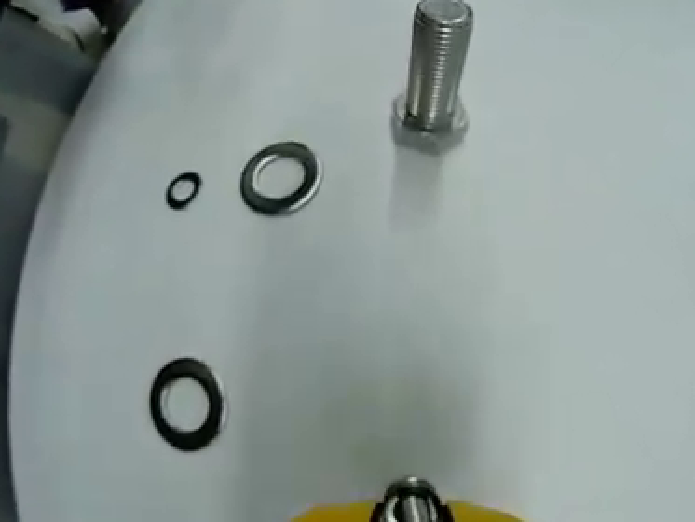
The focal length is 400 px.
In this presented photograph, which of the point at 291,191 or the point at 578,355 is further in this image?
the point at 291,191

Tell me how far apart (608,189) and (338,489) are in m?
0.17

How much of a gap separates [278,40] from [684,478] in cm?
29.8

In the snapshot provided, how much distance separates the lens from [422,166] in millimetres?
159

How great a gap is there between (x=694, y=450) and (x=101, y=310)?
274 mm

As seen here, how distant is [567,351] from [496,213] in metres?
0.06

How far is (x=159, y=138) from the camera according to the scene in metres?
0.18

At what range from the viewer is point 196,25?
0.706 feet

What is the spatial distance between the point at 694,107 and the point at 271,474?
308mm

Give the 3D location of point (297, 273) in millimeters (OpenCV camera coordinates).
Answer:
(-19, 4, 150)

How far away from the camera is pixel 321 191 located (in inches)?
6.30

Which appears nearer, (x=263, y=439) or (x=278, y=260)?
(x=263, y=439)

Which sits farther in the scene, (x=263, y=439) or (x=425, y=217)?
(x=425, y=217)

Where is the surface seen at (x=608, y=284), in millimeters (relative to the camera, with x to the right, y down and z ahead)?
(105, 6, 136)

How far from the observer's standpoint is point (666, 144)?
0.513 ft

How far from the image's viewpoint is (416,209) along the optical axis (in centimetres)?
15.3

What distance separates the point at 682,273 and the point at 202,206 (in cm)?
21.8

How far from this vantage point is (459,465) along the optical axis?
0.396 feet

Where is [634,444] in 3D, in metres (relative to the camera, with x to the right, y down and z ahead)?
(0.113, 0.069, 0.114)

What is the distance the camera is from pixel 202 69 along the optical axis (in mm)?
196

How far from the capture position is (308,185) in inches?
6.32
